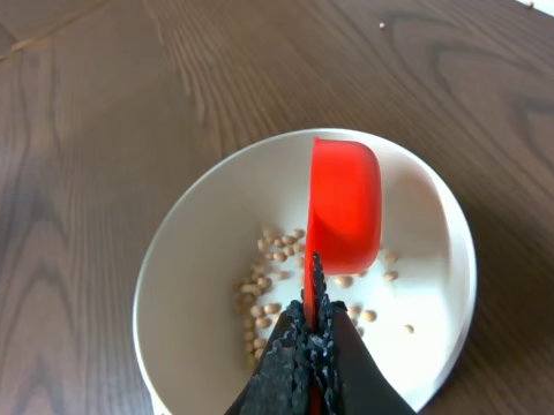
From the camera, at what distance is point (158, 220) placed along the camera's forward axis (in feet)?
1.227

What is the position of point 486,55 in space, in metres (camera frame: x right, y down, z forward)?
(0.201, -0.146, 0.343)

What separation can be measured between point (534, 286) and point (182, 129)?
1.226ft

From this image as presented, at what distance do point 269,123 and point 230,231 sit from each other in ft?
0.586

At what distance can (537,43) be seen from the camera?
33.0 cm

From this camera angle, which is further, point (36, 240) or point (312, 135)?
point (36, 240)

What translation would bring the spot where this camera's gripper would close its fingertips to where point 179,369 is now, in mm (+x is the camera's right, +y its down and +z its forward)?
(-54, 46, 93)

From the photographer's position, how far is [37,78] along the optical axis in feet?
2.163

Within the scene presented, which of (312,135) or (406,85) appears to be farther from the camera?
(406,85)

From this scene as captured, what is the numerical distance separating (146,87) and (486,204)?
17.80 inches

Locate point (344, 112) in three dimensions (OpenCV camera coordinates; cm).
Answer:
(6.7, -9.4, 36.7)

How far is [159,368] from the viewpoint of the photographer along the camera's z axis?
0.180 metres

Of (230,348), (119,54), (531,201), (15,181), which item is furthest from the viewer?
(119,54)

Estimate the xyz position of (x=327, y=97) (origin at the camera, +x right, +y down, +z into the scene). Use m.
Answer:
(0.053, -0.115, 0.387)

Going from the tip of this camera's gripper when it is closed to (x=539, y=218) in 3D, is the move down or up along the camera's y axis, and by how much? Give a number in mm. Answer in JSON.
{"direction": "up", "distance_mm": 27}

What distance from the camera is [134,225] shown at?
383mm

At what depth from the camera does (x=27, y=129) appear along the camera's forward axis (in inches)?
22.51

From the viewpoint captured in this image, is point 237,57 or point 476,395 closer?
point 476,395

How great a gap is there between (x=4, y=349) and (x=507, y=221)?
0.438 metres

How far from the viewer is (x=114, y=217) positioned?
39.9 centimetres

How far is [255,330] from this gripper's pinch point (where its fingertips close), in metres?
0.141

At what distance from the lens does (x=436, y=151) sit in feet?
1.002

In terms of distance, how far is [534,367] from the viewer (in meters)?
0.205

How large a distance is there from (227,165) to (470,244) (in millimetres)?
144

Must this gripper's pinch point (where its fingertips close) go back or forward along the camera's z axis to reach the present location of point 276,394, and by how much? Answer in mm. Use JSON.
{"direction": "back", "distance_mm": 32}

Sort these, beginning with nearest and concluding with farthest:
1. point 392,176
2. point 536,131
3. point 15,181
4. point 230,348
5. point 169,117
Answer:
point 392,176 → point 230,348 → point 536,131 → point 169,117 → point 15,181

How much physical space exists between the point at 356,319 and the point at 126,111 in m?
0.424
